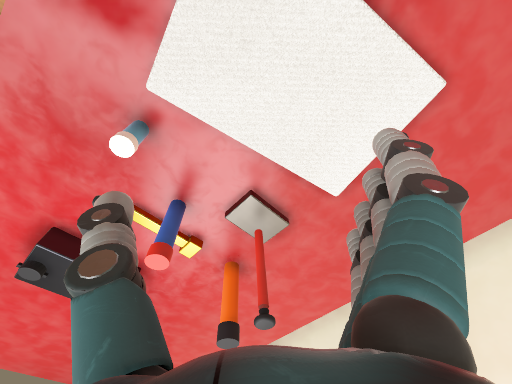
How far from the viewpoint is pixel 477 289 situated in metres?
0.601

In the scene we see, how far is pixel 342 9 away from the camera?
0.276 meters

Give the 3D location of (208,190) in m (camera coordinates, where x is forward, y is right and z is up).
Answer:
(0.420, -0.082, 0.003)

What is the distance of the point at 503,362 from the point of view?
1.658ft

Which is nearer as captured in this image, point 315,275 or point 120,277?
point 120,277

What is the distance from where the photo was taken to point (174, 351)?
0.742 metres

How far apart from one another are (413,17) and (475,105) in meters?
0.168

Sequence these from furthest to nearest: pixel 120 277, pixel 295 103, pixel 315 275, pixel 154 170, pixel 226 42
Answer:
pixel 315 275, pixel 154 170, pixel 295 103, pixel 226 42, pixel 120 277

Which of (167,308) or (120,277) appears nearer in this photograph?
(120,277)

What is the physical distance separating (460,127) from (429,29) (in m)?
0.160

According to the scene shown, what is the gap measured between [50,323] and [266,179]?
691 mm

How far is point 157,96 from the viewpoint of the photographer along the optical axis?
33.1 centimetres

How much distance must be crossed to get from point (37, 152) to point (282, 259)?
467mm

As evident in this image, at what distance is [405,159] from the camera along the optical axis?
0.093 metres

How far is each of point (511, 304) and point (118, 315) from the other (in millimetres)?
801

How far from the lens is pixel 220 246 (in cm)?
49.7

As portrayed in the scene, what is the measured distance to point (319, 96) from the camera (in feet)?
1.076

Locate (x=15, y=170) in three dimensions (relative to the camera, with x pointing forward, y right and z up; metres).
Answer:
(0.384, -0.379, 0.034)

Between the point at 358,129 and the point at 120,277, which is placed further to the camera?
the point at 358,129

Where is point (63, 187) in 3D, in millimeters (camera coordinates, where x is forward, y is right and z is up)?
(405, -320, 7)

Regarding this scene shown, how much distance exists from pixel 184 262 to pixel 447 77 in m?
0.548

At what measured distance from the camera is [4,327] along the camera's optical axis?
63.1cm

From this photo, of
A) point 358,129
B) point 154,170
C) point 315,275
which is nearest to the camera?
point 358,129
